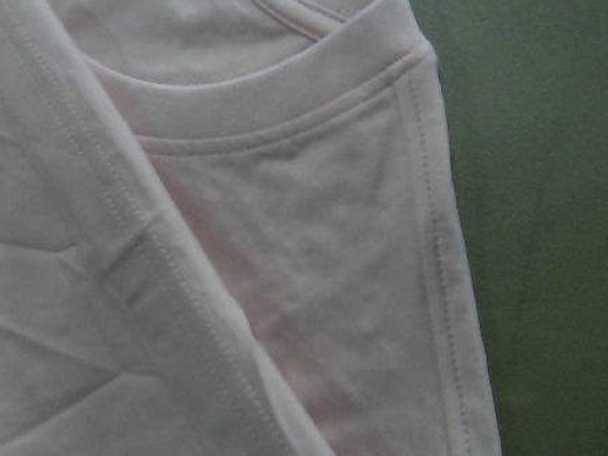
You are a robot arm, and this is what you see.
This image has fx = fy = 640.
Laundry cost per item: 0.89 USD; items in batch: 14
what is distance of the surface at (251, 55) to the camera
It's roughly 18.2 cm from the lens.
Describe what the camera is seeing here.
A pale, pinkish-white garment lies folded on a plain green surface. A curved neckline band and lines of stitching are visible, and one folded part of the garment crosses over the left side. The view is close up and dimly lit.
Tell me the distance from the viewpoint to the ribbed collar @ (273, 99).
17.9 cm from the camera.
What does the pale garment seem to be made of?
It seems to be made of a soft, thin fabric, possibly cotton jersey.
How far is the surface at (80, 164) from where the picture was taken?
I'd say 18.7 cm.
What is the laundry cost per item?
The laundry cost per item is 0.89 USD.
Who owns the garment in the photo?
Can't tell from the photo.
